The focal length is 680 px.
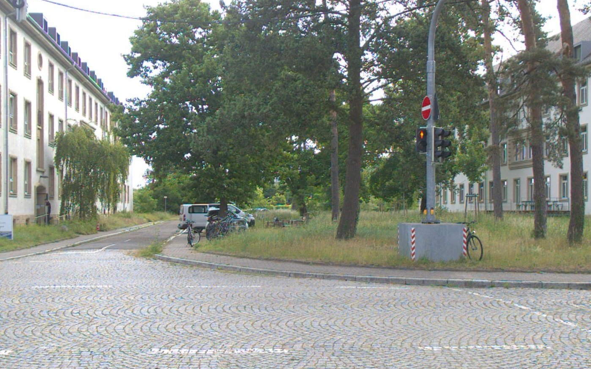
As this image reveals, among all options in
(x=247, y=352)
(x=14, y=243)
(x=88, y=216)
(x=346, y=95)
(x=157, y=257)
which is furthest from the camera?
(x=88, y=216)

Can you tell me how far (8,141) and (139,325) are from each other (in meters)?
31.7

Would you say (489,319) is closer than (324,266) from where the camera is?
Yes

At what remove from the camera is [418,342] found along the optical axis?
25.8 ft

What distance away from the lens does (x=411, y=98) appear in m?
26.6

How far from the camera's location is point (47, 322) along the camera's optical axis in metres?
9.03

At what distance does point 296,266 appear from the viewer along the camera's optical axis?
17956 millimetres

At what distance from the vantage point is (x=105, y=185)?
4675 cm

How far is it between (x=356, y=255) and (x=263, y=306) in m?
8.46

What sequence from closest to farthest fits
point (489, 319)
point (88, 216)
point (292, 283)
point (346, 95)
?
1. point (489, 319)
2. point (292, 283)
3. point (346, 95)
4. point (88, 216)

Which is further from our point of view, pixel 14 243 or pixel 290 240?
pixel 14 243

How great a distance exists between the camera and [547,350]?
24.6ft

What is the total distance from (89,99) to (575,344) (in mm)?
58282

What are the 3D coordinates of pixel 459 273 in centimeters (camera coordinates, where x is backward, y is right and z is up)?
(-1617, 384, -199)

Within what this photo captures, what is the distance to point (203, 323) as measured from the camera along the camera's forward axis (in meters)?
9.04

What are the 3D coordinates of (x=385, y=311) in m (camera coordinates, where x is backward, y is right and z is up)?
(-10.13, 1.32, -1.79)

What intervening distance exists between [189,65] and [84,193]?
15.2 metres

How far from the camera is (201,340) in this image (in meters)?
8.03

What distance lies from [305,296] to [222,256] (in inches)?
390

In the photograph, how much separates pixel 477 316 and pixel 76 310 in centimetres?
583

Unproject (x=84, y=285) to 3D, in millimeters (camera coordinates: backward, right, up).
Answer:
(-13502, -4214, -1925)

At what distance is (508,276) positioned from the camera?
15.5 meters

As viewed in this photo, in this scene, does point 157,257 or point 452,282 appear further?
point 157,257
